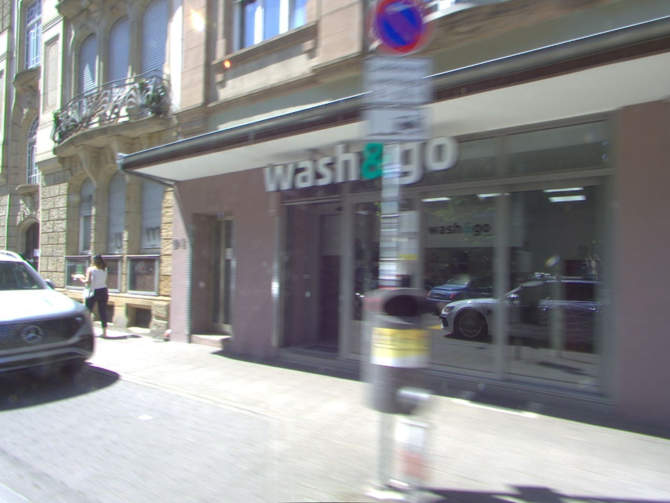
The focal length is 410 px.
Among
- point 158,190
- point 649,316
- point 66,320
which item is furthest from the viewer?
point 158,190

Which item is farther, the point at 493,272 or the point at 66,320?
the point at 493,272

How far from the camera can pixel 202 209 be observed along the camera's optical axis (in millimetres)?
7550

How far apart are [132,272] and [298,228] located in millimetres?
4317

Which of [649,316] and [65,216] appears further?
[65,216]

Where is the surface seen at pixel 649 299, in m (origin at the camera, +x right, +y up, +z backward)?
(2.98, -0.44, -3.95)

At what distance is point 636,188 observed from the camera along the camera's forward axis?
405 cm

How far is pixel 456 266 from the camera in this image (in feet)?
32.7

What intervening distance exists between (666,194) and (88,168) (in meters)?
11.1

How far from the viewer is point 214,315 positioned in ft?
26.1

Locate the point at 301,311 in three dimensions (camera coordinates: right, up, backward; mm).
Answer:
(-598, -1017, -7187)

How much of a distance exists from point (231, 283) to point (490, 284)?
19.2ft

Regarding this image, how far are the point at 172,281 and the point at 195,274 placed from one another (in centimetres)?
45

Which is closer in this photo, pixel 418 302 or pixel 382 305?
pixel 418 302

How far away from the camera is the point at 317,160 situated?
5483 mm

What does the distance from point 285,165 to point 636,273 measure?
4276 millimetres

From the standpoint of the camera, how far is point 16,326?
4.72 metres

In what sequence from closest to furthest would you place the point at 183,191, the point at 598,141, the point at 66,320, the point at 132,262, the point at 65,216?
the point at 598,141, the point at 66,320, the point at 183,191, the point at 132,262, the point at 65,216

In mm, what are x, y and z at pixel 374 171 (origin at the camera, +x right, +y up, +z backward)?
(477, 941, -5045)

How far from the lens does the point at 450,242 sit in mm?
10114

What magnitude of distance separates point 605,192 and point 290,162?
375cm

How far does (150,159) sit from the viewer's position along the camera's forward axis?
22.0ft

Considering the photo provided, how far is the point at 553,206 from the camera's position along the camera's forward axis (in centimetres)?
984
